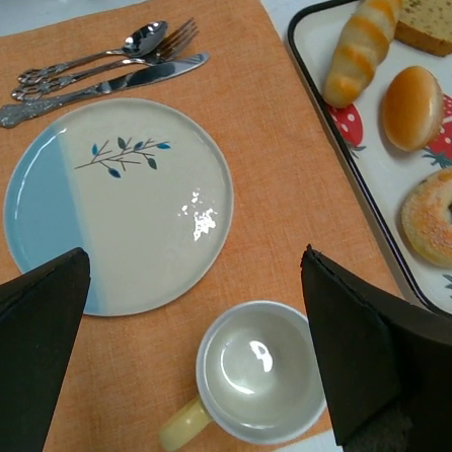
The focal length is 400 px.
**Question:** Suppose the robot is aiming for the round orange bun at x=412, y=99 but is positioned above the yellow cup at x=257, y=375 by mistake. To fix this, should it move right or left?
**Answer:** right

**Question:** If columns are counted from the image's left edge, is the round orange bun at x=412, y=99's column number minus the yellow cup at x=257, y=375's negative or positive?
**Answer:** positive

